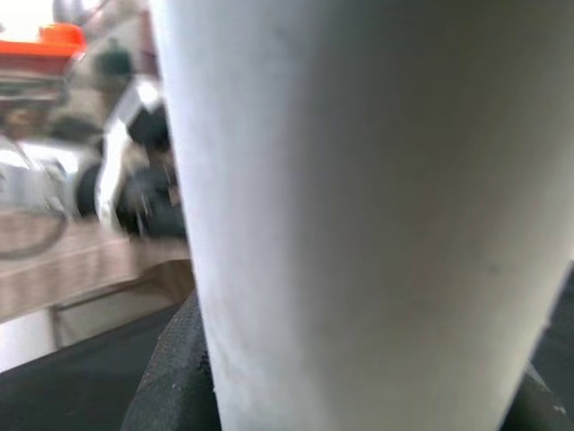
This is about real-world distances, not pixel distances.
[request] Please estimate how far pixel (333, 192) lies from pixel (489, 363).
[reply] ~41 mm
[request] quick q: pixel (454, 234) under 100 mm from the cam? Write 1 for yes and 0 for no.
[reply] 1
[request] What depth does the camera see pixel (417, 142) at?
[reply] ~45 mm
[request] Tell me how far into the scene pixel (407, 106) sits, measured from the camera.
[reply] ~44 mm
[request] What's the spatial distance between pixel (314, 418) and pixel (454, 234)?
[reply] ~40 mm
